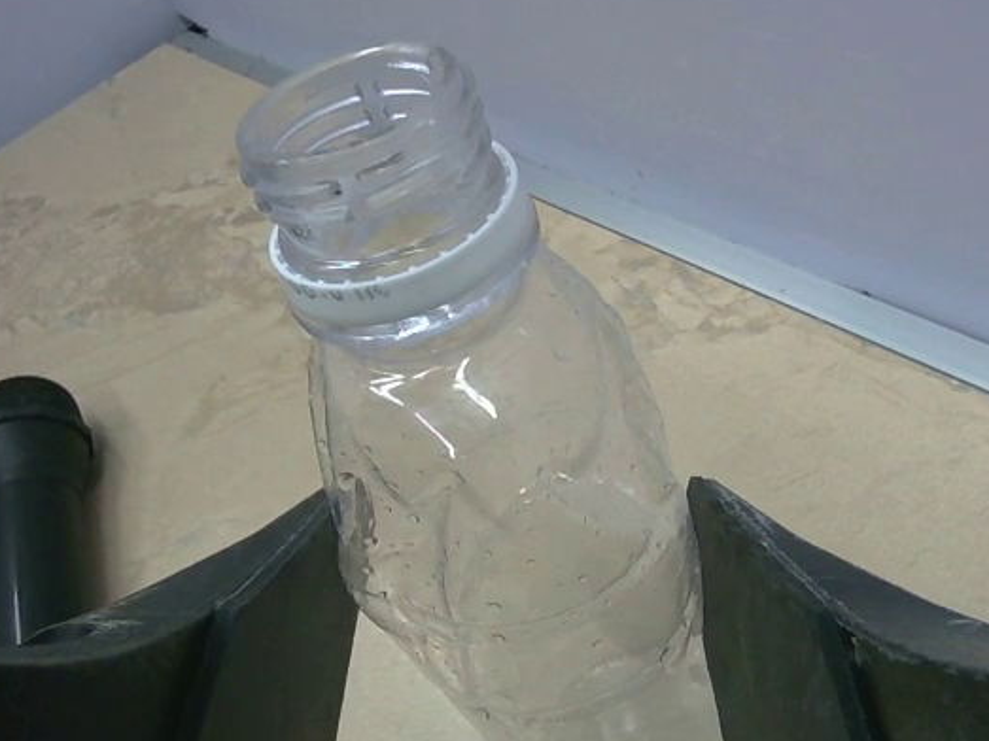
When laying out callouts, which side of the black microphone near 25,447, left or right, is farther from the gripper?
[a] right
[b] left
[b]
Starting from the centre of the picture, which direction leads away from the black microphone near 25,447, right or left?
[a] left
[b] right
[b]
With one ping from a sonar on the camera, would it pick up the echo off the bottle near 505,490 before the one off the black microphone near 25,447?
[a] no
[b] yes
[b]
